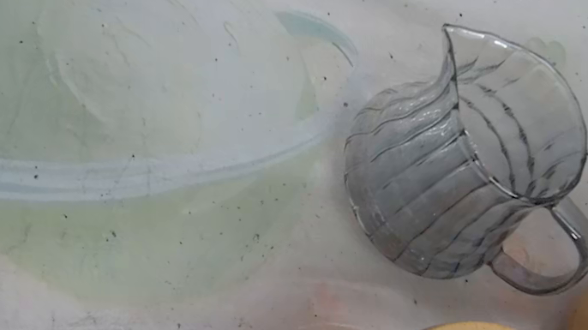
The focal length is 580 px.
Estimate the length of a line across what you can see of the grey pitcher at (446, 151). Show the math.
Physical size ≈ 11.8 cm
Edge pixels: (348, 136), (580, 173)
Apparent size = √((580 - 348)² + (173 - 136)²) = 235 px
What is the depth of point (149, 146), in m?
0.301
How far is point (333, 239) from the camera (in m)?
0.326
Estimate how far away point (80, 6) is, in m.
0.307
